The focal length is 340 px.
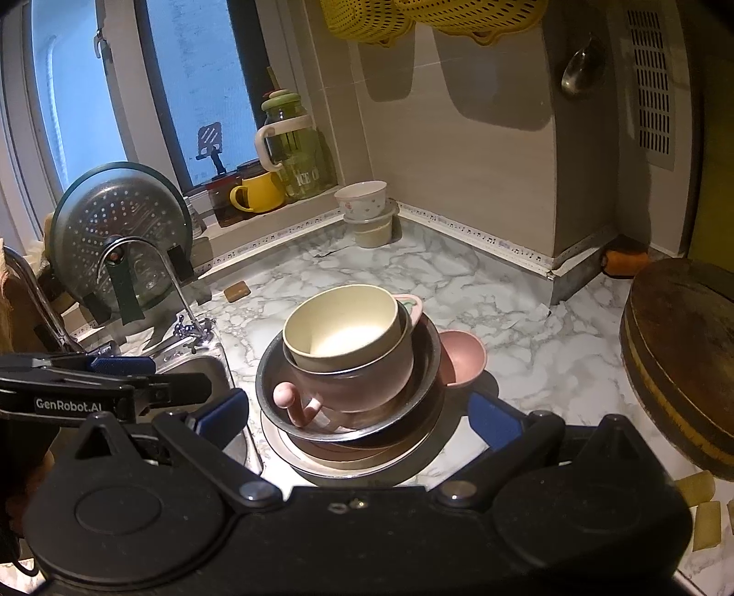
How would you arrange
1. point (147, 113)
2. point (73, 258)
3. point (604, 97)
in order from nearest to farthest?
point (604, 97) → point (73, 258) → point (147, 113)

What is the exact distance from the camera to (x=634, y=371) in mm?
288

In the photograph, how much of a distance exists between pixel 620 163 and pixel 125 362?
716 millimetres

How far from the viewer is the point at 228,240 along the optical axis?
66.5 cm

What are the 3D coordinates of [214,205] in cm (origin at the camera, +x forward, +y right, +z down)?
(64.9, -30.2, -22.3)

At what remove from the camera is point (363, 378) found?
27.1cm

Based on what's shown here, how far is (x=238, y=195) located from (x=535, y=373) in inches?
24.52

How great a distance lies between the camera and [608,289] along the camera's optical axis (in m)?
0.44

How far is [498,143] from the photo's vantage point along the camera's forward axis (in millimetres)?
401

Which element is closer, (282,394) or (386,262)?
(282,394)

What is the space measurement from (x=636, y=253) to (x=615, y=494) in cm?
58.8

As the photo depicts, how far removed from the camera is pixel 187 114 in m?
0.59

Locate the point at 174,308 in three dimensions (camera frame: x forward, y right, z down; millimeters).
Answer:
(652, -390, -8)

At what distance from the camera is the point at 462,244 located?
1.833ft

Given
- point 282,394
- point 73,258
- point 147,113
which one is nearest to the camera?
point 282,394

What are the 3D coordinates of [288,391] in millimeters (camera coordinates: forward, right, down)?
(267, -56, 65)

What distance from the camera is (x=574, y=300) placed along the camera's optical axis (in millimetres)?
439

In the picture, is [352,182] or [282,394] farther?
[352,182]

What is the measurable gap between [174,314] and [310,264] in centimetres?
31.4

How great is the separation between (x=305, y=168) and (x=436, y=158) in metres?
0.29

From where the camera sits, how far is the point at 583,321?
0.40m

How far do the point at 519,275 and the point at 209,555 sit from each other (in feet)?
1.67

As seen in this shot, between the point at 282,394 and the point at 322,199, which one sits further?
the point at 322,199
